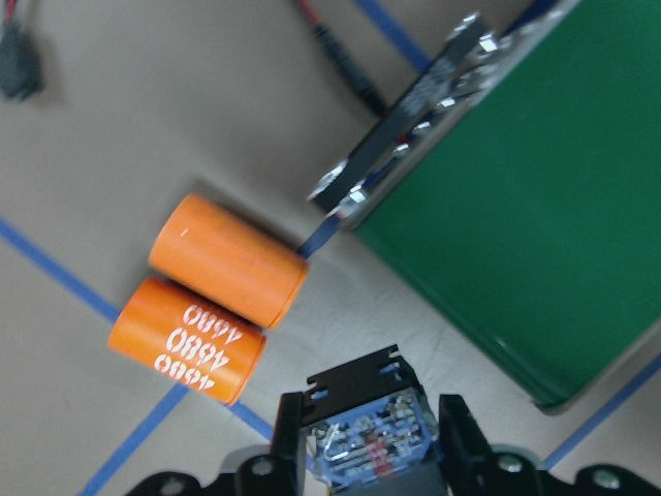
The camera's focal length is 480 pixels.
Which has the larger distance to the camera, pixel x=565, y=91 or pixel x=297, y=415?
pixel x=565, y=91
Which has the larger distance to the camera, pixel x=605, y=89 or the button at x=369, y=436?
pixel x=605, y=89
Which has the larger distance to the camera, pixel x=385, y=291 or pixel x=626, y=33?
pixel x=385, y=291
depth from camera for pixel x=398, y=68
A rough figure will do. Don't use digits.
twenty-nine centimetres
